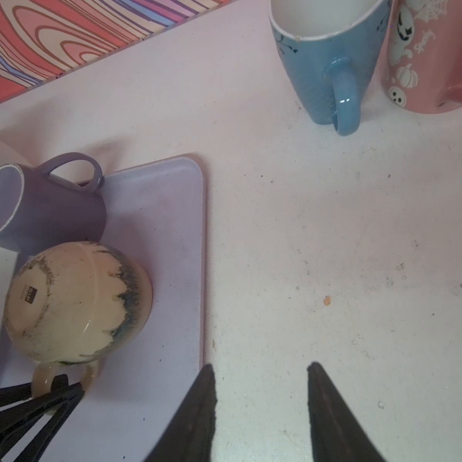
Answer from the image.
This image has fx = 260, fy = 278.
The taller purple ceramic mug at (34, 212) sits toward which compass direction, west or east, if this photo was taken with the camera level and looking north?
west

Pushing the taller purple ceramic mug at (34, 212) away from the blue flowered mug at (326, 66): left or right, camera view?
left

With a horizontal ruler's zero at the left edge of the photo, which has the larger reading, the blue flowered mug at (326, 66) or the squat cream ceramic mug at (80, 295)?
the blue flowered mug

